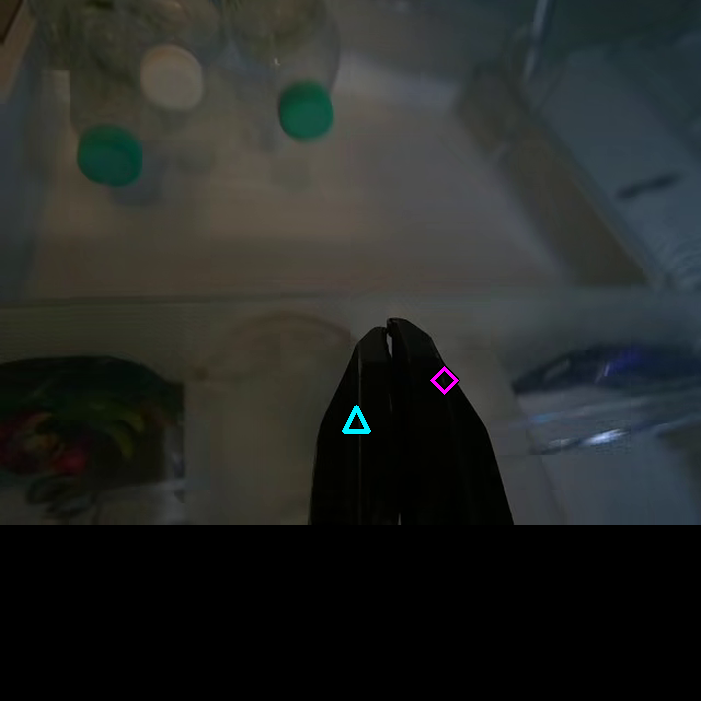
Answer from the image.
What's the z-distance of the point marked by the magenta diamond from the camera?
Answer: 3.2 in
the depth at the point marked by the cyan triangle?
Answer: 2.9 in
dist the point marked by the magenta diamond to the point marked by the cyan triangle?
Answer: 0.7 in
